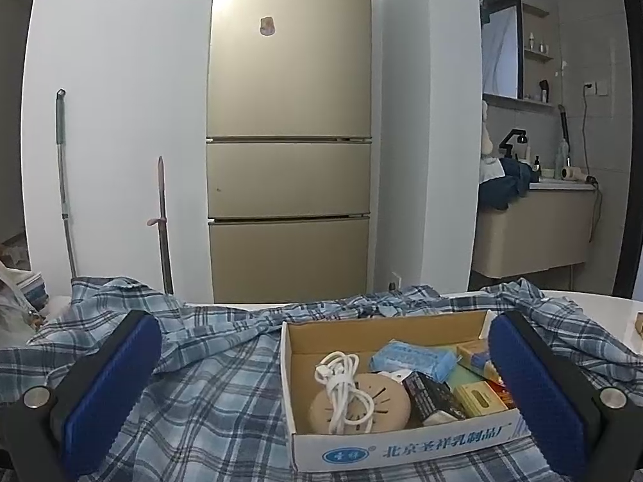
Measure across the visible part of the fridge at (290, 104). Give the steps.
Physical size ≈ 51.2 cm
Edge pixels: (208, 104), (370, 104)
Size in the image = 370 - 208 = 162 px
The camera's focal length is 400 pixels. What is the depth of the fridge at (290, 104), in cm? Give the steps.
Depth = focal length × physical size / size in the image = 400 × 51.2 / 162 = 126.4 cm
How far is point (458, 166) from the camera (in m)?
1.454
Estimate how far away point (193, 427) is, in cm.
26.6
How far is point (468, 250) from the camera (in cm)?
152.2
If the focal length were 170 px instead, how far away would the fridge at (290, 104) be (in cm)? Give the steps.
Depth = focal length × physical size / size in the image = 170 × 51.2 / 162 = 53.7 cm
